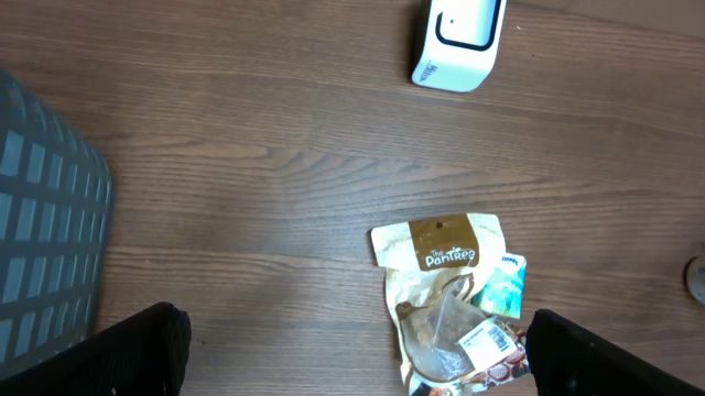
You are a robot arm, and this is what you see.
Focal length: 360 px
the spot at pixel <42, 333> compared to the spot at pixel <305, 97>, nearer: The spot at pixel <42, 333>
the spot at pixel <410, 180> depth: 446 millimeters
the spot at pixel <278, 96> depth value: 432 millimeters
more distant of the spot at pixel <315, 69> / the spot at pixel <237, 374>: The spot at pixel <315, 69>
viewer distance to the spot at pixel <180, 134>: 405 millimeters
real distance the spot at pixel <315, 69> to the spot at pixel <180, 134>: 178 millimeters
